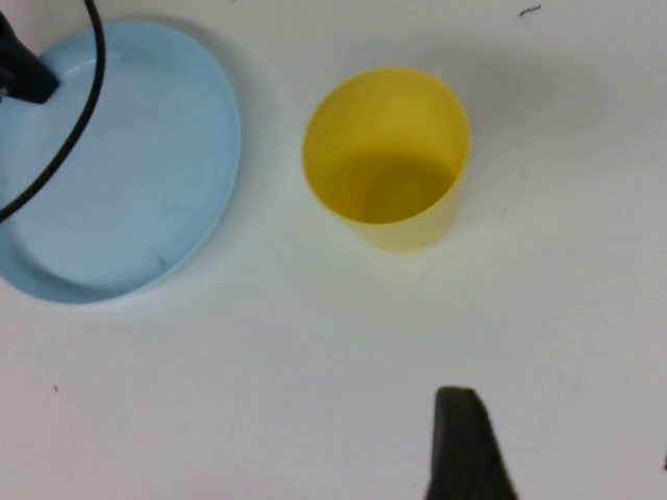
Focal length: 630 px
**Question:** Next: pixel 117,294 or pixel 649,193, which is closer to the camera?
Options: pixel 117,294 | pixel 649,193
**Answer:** pixel 649,193

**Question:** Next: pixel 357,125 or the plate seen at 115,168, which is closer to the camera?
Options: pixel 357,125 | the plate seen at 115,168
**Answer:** pixel 357,125

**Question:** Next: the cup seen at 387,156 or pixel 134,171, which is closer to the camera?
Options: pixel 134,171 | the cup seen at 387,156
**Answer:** the cup seen at 387,156

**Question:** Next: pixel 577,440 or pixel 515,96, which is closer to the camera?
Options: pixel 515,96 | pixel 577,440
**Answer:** pixel 577,440

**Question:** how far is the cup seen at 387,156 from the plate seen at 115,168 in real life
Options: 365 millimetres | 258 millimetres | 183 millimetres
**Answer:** 183 millimetres

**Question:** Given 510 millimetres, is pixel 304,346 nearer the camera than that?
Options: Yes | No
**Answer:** Yes

